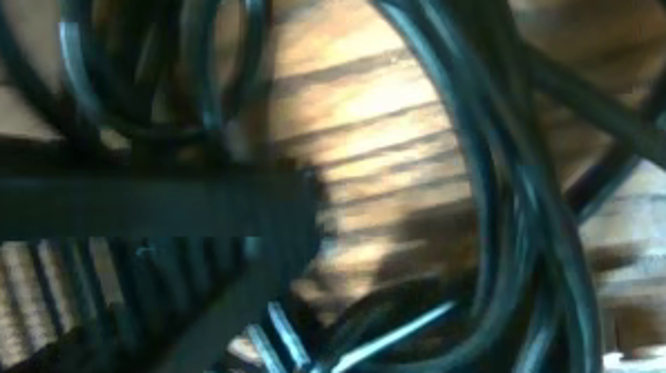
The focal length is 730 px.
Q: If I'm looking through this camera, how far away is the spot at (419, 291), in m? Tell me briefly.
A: I'd estimate 0.132m.
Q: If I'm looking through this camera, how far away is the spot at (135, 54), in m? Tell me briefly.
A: I'd estimate 0.127m.
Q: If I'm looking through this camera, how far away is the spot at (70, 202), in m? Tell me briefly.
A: I'd estimate 0.100m.
